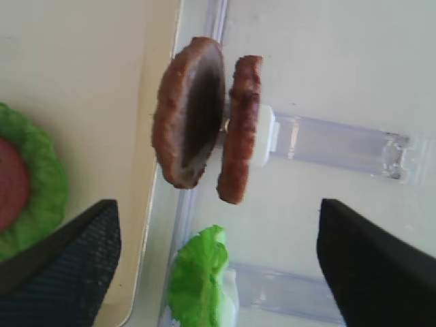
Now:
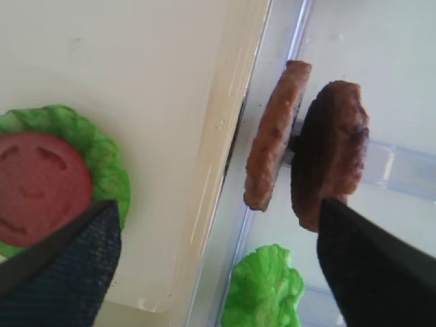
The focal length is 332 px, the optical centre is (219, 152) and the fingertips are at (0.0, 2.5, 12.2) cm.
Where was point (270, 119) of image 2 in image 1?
[165, 91]
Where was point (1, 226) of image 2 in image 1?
out of view
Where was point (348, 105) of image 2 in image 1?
[241, 74]
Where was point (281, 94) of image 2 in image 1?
[174, 66]
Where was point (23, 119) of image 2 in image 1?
out of view
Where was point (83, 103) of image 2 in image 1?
[17, 100]
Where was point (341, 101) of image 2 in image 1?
[237, 71]
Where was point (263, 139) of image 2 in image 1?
[160, 110]
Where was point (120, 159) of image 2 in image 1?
[54, 150]
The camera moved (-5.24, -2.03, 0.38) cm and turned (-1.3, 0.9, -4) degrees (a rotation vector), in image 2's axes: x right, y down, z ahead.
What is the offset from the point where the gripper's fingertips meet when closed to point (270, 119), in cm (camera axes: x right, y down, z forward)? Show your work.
In image 1: (165, 91)
Lens distortion: small
Corrected for the turn = (165, 91) rotated by (1.3, -0.9, 4) degrees = (164, 79)
Shift in x = 164 − 270 = -106 px
Pixels from centre = 164 − 219 = -55 px
Depth = (focal length × move right − pixels from centre × move ahead) / shift = (332 × (-5.24) − (-55) × 0.38) / (-106) = (-1739.68 − (-20.9)) / (-106) = -1718.78 / (-106) = 16.2 cm
Right of the camera = (x − centre x) × depth / focal length = (270 − 219) × 16.2 / 332 = 2.5 cm
Down from the camera = (y − centre y) × depth / focal length = (119 − 152) × 16.2 / 332 = -1.6 cm
Offset = (right, down, depth) − fingertips = (2.5, -1.6, 16.2) − (0.0, 2.5, 12.2) = (2.5, -4.1, 4.0) cm
Is that point where the fingertips would close? no
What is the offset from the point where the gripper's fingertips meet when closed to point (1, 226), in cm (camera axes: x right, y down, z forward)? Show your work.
In image 1: out of view, so can't triangulate
Depth by eye ≈ 23.4 cm
Right of the camera ≈ -15.2 cm
Down from the camera ≈ 5.2 cm
Offset = (right, down, depth) − fingertips = (-15.2, 5.2, 23.4) − (0.0, 2.5, 12.2) = (-15.2, 2.7, 11.2) cm
Is that point where the fingertips would close? no
